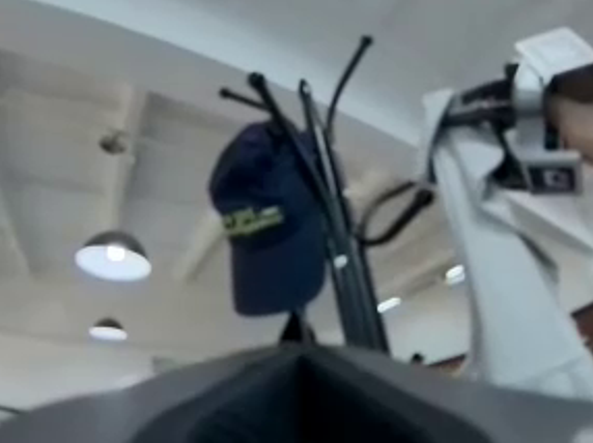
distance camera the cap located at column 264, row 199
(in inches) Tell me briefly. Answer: The cap located at column 264, row 199 sits 13.9 in from the camera.
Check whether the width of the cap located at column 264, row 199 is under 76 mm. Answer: No.
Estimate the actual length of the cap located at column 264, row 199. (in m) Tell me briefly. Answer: A ruler laid along the cap located at column 264, row 199 would read about 0.225 m.
